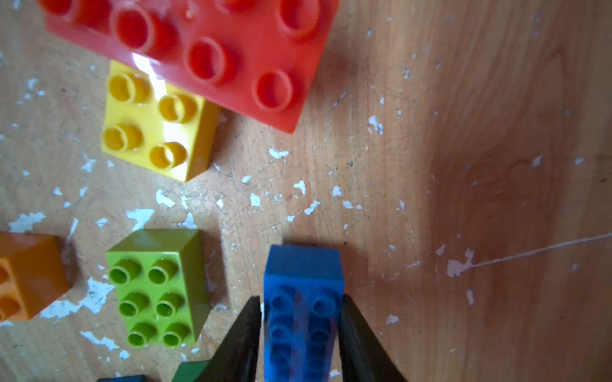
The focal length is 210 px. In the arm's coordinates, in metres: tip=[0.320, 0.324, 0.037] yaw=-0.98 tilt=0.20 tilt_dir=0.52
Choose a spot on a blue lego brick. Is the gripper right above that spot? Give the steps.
Blue lego brick: at (302, 297)
Going straight down, the gripper lands at: (301, 308)
Offset right in the picture ≈ 0.001 m
Offset up in the picture ≈ 0.012 m
Picture right, in the arm's axes = (cos(yaw), sin(yaw)) = (cos(-0.98), sin(-0.98)) = (0.557, -0.830)
Picture up, in the arm's axes = (-sin(yaw), cos(yaw)) = (0.830, 0.557)
Move = offset right × picture right + offset up × picture up = 0.001 × (0.557, -0.830) + 0.012 × (0.830, 0.557) = (0.011, 0.006) m
Target = tip + move = (0.320, 0.324) + (0.011, 0.006) = (0.331, 0.330) m
Distance to move = √(0.011² + 0.006²) = 0.013 m
Lined up (within 0.02 m)? 0.013 < 0.02, so yes
